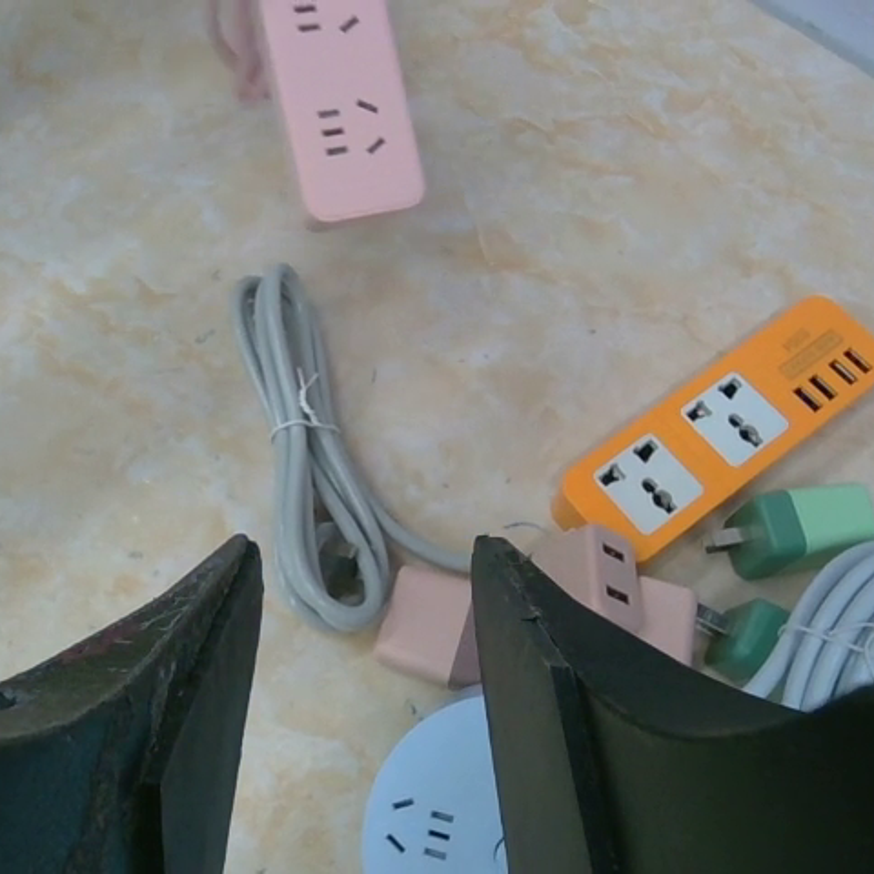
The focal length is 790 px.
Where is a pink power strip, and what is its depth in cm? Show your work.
Position in the image: (330, 40)
Edge pixels: (282, 115), (403, 89)
Apparent span = √((403 - 282)² + (115 - 89)²) = 124 px
Actual span ≈ 4.5 cm
Depth = focal length · actual span / apparent span = 790 · 4.5 / 124 = 28.7 cm
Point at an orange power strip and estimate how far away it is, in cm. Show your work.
Position in the image: (650, 481)
Edge pixels: (685, 386), (753, 476)
Apparent span = √((753 - 685)² + (476 - 386)²) = 113 px
Actual span ≈ 4.7 cm
Depth = focal length · actual span / apparent span = 790 · 4.7 / 113 = 32.9 cm
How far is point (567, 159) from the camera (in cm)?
43.5
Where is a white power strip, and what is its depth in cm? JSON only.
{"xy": [432, 809], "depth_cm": 27.0}
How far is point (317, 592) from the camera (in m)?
0.297
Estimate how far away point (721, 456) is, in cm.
32.7
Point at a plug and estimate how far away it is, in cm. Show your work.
Position in the image: (796, 527)
Edge pixels: (782, 491), (800, 569)
Apparent span = √((800 - 782)² + (569 - 491)²) = 80 px
Actual span ≈ 3.1 cm
Depth = focal length · actual span / apparent span = 790 · 3.1 / 80 = 30.6 cm
